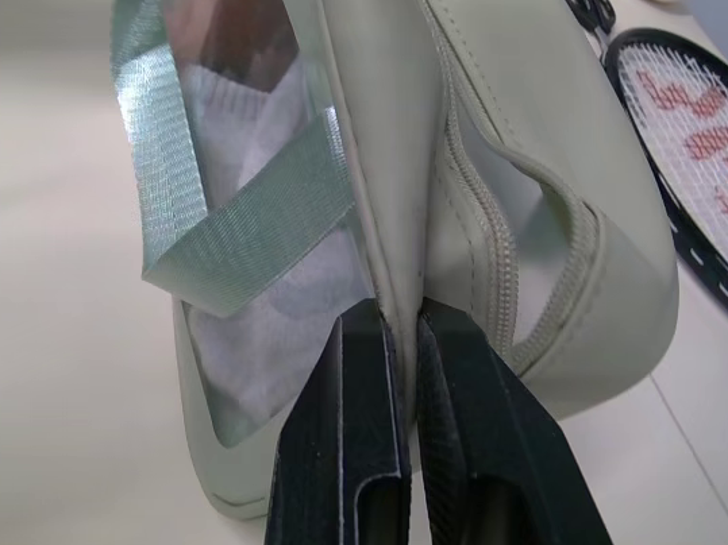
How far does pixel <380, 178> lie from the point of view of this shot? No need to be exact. I'd say 9 cm.
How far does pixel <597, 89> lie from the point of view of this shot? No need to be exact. I'd say 14 cm.
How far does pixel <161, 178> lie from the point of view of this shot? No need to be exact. I'd say 17 cm.
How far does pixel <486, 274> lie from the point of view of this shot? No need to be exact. I'd say 10 cm.
